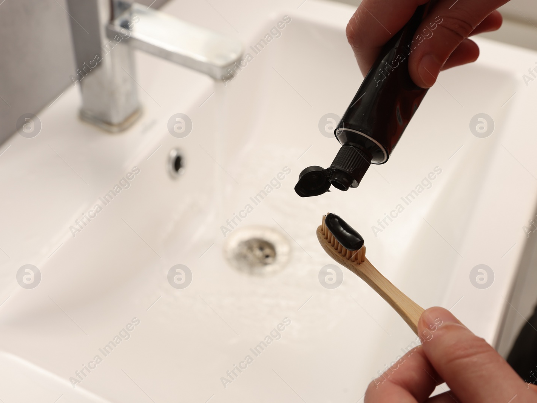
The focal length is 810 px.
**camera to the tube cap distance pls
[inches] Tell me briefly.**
15.1 inches.

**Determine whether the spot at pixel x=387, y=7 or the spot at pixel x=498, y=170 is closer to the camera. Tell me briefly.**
Closer: the spot at pixel x=387, y=7

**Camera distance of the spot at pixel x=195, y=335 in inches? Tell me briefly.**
The camera is 21.3 inches from the spot at pixel x=195, y=335.

